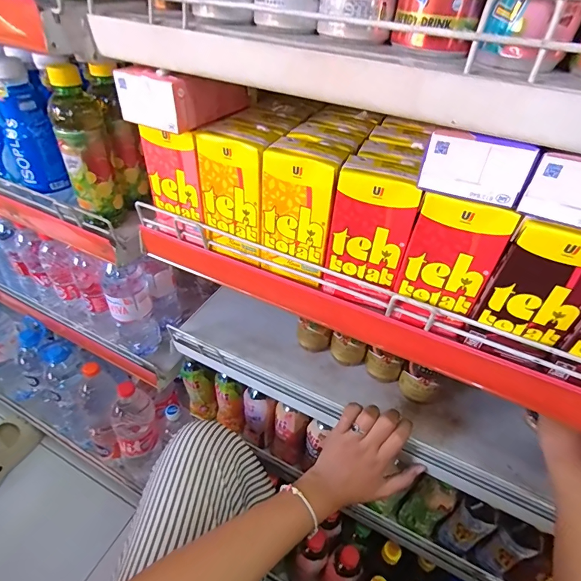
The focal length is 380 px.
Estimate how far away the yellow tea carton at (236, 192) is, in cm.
36.8
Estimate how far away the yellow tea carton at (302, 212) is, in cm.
34.7
